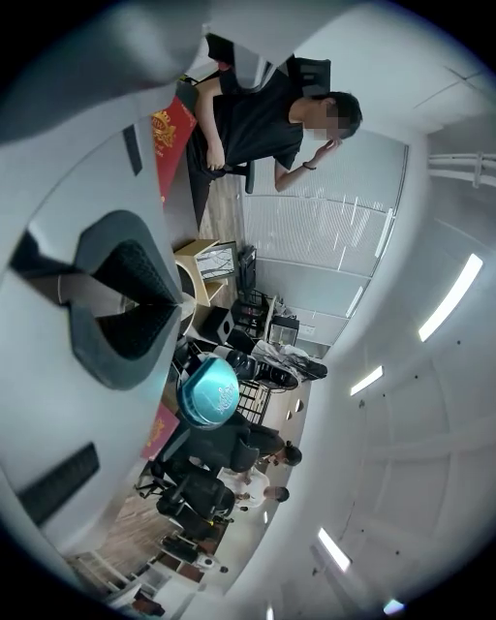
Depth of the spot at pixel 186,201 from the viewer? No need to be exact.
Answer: approx. 1 foot
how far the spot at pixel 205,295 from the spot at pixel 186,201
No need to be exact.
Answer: approx. 1 foot
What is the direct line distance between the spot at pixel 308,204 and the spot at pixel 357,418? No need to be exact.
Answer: approx. 16 feet
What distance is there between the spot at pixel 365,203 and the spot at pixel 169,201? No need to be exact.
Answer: approx. 8 feet
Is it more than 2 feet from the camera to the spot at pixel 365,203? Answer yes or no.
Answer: yes
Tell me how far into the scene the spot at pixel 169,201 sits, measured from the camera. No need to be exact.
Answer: approx. 1 foot
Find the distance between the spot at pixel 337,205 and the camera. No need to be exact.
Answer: approx. 5 feet
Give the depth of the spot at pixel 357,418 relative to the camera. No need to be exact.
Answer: approx. 9 feet
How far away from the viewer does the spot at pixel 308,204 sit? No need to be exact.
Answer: approx. 6 feet
